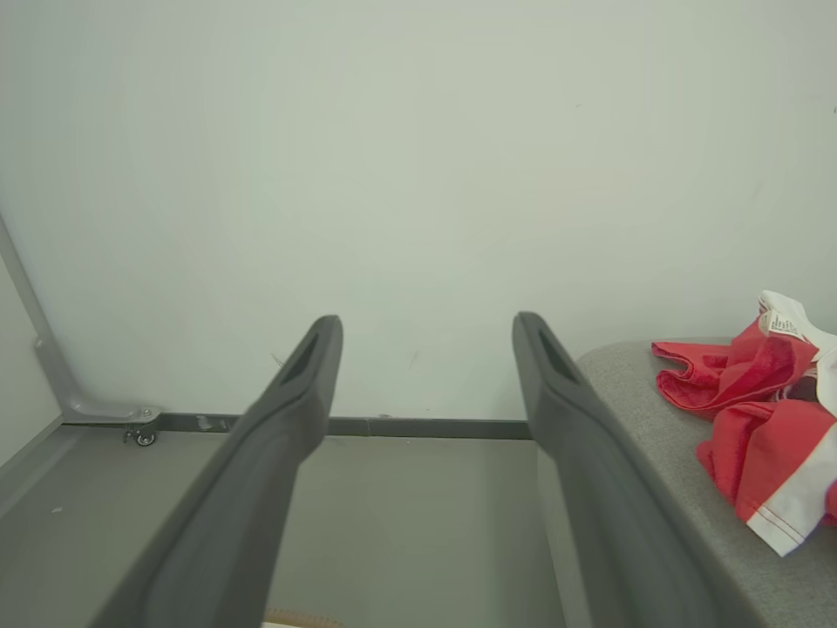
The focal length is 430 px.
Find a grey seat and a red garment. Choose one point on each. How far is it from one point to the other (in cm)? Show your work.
Grey seat: pixel (801, 594), depth ≈ 26.0 cm
Red garment: pixel (736, 373), depth ≈ 37.5 cm
Gap in the image plane ≈ 13.9 cm
Depth gap = 37.5 − 26.0 = 11.5 cm
Distance = √(gap in the image plane² + depth gap²) = √(13.9² + 11.5²) = 18.0 cm
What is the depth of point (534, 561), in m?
0.689
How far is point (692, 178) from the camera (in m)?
0.618
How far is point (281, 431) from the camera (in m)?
0.079
